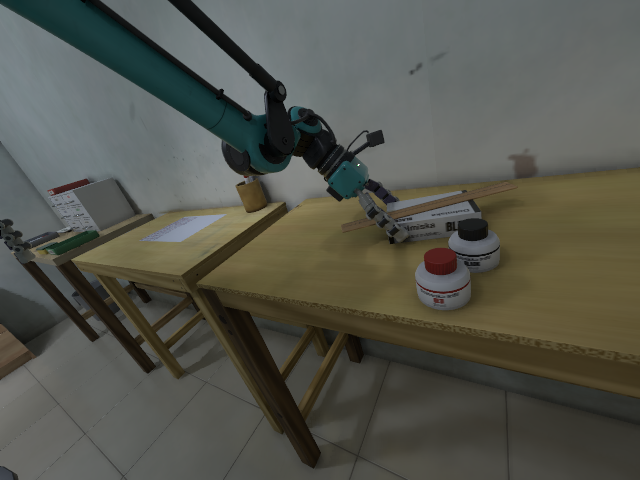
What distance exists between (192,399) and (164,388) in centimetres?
21.8

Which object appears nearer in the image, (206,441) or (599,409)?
(599,409)

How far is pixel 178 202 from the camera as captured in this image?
1.29 meters

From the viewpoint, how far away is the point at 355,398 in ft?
3.39

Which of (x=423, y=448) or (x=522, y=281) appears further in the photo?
(x=423, y=448)

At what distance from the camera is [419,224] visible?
0.46 m

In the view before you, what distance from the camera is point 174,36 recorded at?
826 millimetres

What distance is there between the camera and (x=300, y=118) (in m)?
0.43

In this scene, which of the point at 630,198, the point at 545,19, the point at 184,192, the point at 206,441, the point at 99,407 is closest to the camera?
the point at 630,198

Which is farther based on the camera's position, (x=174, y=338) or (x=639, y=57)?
(x=174, y=338)

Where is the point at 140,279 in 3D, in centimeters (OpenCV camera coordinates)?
(-53.3, 11.7, 79.4)

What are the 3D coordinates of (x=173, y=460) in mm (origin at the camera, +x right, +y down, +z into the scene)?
(-556, 837, 1015)

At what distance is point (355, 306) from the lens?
37.2 centimetres

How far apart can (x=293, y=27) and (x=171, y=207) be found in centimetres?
103.6

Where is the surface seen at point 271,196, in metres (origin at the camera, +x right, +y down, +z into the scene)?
(-0.177, -0.159, 0.975)

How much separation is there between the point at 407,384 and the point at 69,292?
9.544 ft

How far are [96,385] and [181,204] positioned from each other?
1.17 m

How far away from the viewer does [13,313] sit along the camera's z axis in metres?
2.11

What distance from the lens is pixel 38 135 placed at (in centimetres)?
166.5

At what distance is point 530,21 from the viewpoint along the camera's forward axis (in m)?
0.47

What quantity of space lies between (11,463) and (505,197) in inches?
85.42

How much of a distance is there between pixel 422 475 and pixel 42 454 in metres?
1.62

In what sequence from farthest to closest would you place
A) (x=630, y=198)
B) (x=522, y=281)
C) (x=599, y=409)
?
(x=599, y=409), (x=630, y=198), (x=522, y=281)
